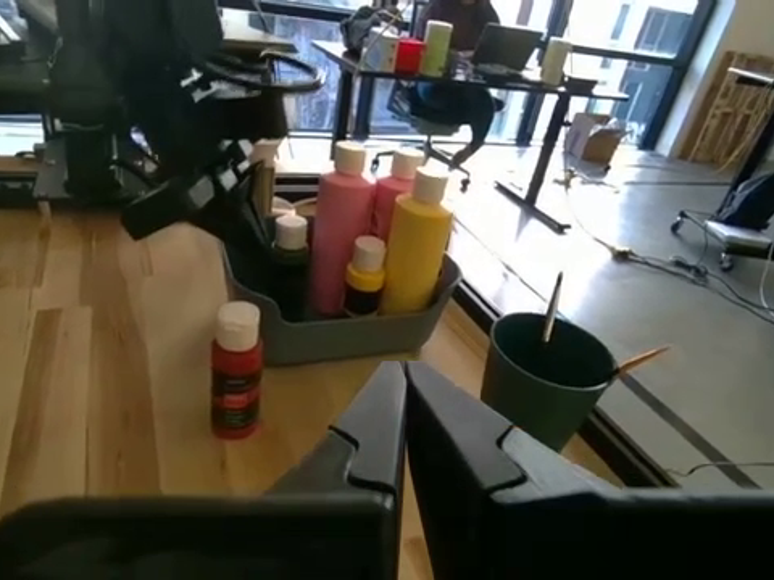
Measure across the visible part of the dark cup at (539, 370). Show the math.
True span ≈ 7.6 cm
Endpoints: (491, 337), (593, 407)
Span in pixels = sqrt((593 - 491)^2 + (407 - 337)^2) = 124 px
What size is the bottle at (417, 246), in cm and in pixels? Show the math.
True span ≈ 12.5 cm
Endpoints: (408, 311), (430, 167)
Span in pixels = sqrt((430 - 408)^2 + (311 - 167)^2) = 146 px
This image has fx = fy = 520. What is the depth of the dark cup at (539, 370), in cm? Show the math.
Distance = focal length * true span / span in pixels = 520 * 7.6 / 124 = 31.9 cm
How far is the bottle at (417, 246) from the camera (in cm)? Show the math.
Distance = focal length * true span / span in pixels = 520 * 12.5 / 146 = 44.5 cm
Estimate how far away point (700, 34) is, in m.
4.453
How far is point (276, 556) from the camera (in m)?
0.035
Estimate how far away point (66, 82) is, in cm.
55.3
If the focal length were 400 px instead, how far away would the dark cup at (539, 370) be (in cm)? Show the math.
Distance = focal length * true span / span in pixels = 400 * 7.6 / 124 = 24.5 cm
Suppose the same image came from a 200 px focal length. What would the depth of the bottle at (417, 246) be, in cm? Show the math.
Distance = focal length * true span / span in pixels = 200 * 12.5 / 146 = 17.1 cm
